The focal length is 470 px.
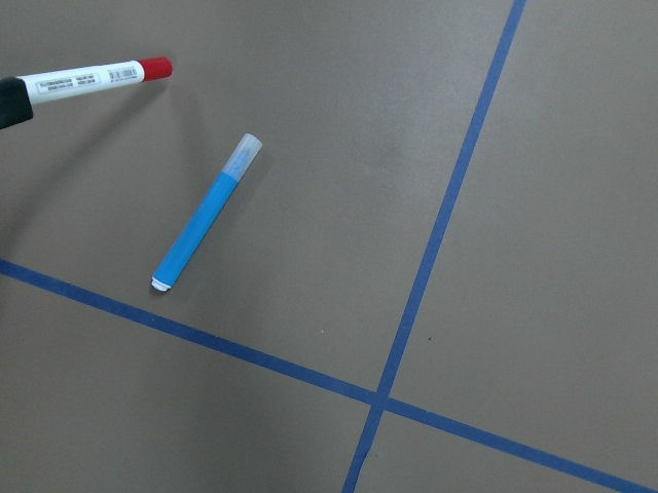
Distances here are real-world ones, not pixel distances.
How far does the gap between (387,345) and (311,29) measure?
0.259 metres

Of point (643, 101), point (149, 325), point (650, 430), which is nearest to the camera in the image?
point (149, 325)

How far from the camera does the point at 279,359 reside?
0.356 m

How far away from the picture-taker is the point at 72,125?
35.8cm

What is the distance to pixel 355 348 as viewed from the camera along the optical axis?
1.185 ft

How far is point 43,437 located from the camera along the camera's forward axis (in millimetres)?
337

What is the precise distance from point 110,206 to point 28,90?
0.359 feet

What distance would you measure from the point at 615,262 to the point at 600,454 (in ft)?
0.498

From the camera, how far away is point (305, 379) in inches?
14.02

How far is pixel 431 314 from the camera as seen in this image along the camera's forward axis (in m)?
0.368

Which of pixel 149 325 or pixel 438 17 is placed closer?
pixel 149 325

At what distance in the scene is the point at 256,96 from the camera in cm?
37.3

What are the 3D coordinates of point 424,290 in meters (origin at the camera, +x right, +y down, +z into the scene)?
(0.074, 0.035, 0.370)

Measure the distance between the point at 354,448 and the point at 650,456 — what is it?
0.774 feet

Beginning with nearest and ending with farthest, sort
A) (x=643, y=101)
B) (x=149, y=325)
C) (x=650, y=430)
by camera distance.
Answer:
(x=149, y=325) < (x=650, y=430) < (x=643, y=101)

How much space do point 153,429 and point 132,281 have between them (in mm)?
109

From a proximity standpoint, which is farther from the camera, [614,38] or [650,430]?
[614,38]

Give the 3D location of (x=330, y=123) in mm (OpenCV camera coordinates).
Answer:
(1, -96, 376)

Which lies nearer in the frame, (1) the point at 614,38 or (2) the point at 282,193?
(2) the point at 282,193

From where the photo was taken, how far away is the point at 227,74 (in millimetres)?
372

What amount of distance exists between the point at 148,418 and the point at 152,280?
0.330 ft

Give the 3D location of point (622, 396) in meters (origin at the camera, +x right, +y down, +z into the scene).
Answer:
(0.232, 0.121, 0.375)

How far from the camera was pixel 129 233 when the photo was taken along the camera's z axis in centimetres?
35.5
